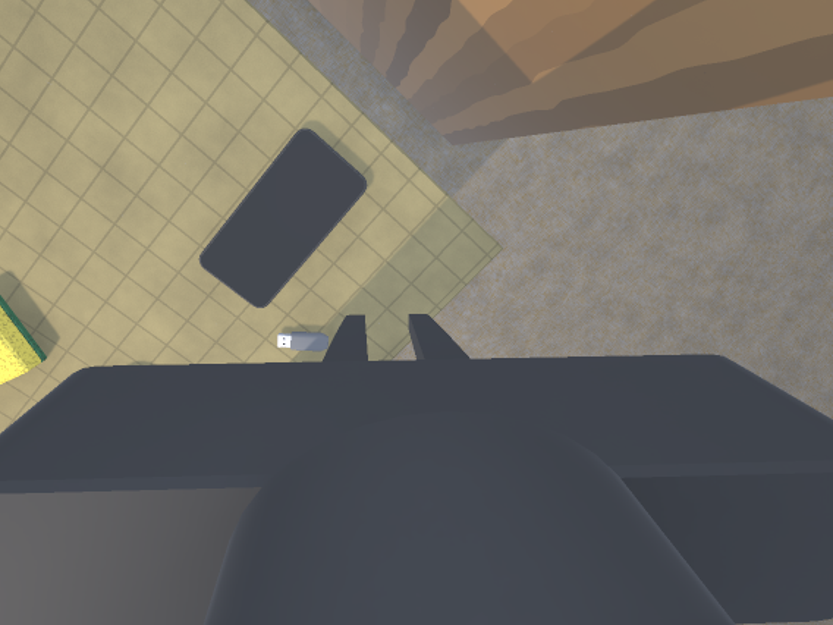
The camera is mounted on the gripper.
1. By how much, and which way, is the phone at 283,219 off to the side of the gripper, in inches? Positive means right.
-2.7
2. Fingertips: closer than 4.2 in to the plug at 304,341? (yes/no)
No
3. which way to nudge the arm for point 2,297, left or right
left
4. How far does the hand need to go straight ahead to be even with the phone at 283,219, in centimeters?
22.0
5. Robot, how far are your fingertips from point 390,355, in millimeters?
265
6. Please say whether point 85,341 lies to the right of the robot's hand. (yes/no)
No
